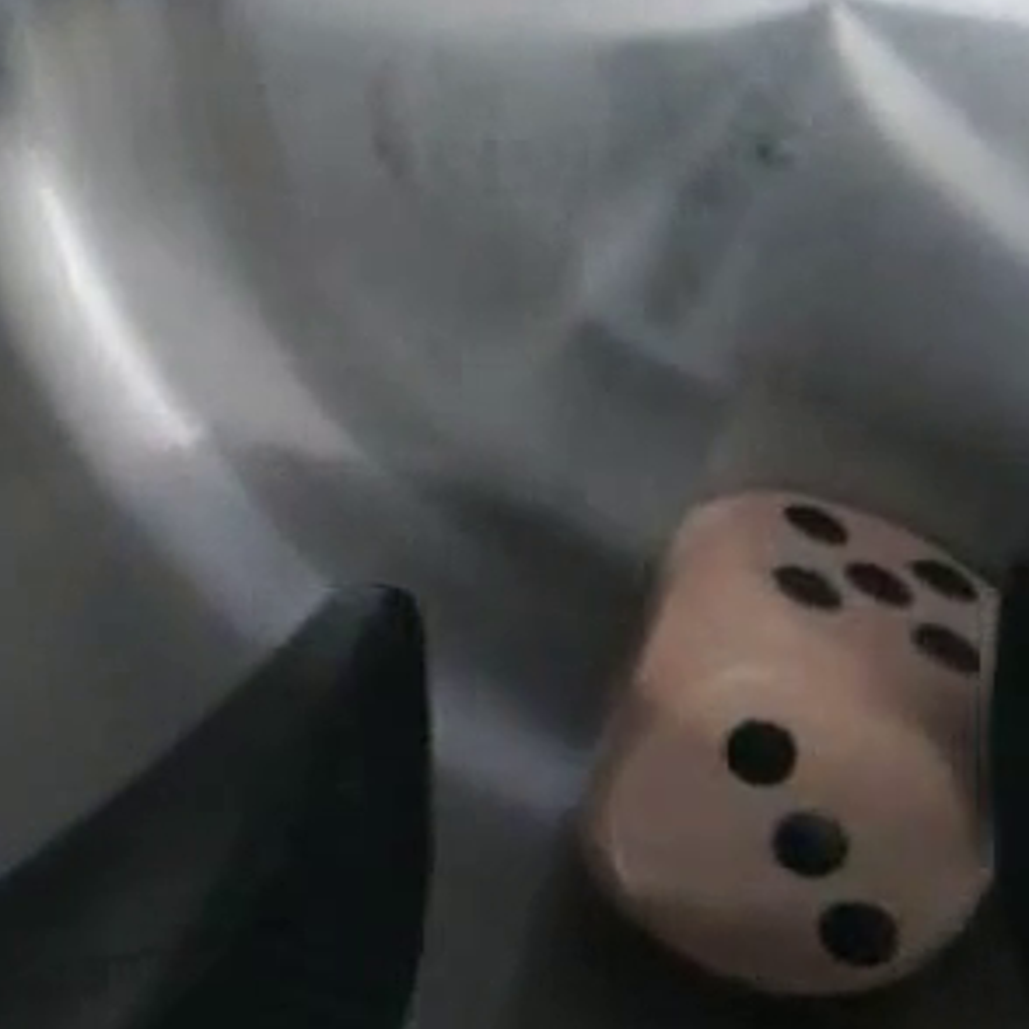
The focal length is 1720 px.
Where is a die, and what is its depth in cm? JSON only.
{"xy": [789, 803], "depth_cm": 12.2}
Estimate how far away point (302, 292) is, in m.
0.155
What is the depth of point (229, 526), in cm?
15.6
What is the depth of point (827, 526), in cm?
14.2
